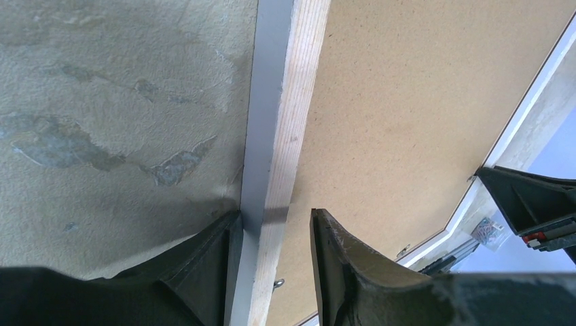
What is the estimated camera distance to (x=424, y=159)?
247mm

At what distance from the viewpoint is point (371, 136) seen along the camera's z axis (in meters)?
0.179

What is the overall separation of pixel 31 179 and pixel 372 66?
144mm

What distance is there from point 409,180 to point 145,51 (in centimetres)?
22.3

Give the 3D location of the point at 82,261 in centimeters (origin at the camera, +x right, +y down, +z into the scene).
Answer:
(-8.1, 3.7, 11.2)

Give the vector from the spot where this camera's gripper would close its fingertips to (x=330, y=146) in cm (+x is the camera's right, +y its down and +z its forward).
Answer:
(2.9, -3.6, 1.2)

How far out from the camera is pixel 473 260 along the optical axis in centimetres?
78.0

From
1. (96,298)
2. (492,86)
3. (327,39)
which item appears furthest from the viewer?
(492,86)

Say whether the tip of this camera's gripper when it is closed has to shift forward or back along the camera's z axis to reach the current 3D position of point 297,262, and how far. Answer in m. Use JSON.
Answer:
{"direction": "forward", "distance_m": 0.061}

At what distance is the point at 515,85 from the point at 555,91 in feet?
0.712

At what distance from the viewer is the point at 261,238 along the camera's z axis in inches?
5.71

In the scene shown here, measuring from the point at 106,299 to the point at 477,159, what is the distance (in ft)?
1.249

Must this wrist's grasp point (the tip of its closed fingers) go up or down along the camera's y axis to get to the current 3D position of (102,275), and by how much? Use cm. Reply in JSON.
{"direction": "down", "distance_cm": 2.1}

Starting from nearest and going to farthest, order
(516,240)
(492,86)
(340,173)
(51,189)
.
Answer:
1. (51,189)
2. (340,173)
3. (492,86)
4. (516,240)

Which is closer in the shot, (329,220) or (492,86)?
(329,220)

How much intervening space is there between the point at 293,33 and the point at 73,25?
62 mm

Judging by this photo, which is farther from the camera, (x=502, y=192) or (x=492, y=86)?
(x=502, y=192)

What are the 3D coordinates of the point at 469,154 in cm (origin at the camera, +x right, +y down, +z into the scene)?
(18.8, -1.2, 30.8)

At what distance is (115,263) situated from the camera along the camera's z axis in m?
0.122

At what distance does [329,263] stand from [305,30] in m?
0.080

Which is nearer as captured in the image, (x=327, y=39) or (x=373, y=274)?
(x=373, y=274)

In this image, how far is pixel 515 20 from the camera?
0.212 meters

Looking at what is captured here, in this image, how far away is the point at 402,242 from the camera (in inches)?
12.96

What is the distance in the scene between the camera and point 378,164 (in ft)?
0.665

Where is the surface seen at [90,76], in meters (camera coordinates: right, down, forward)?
(-0.058, -0.026, 0.083)

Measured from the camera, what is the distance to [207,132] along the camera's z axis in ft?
0.378

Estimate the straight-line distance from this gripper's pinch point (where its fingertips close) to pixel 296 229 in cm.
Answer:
4.0
